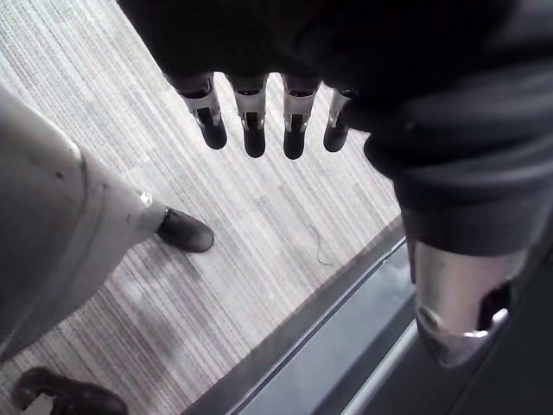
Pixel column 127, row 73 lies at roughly 22.2 inches from the camera.
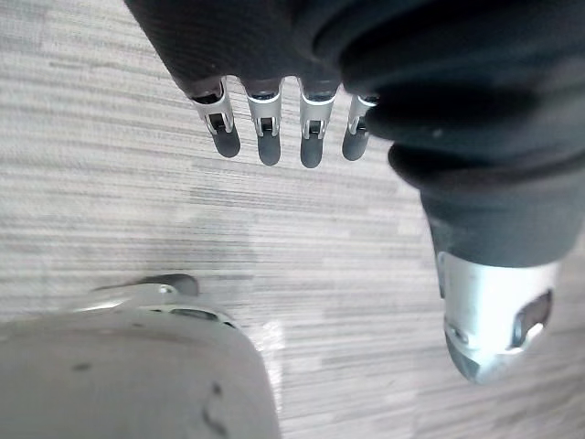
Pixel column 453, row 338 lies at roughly 3.7 inches from the camera.
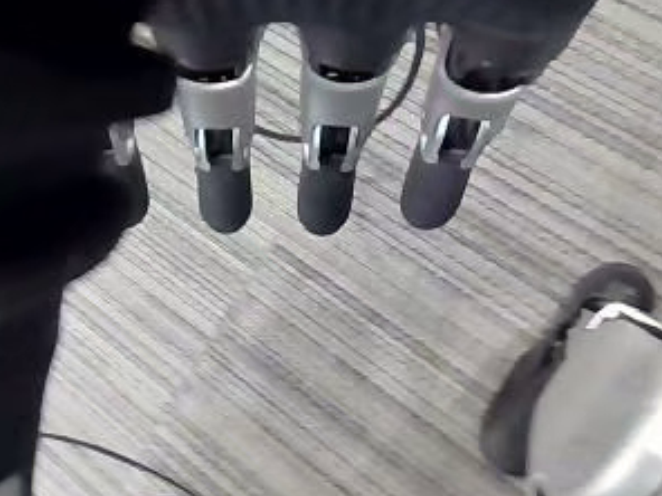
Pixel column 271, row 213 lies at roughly 25.3 inches from the camera.
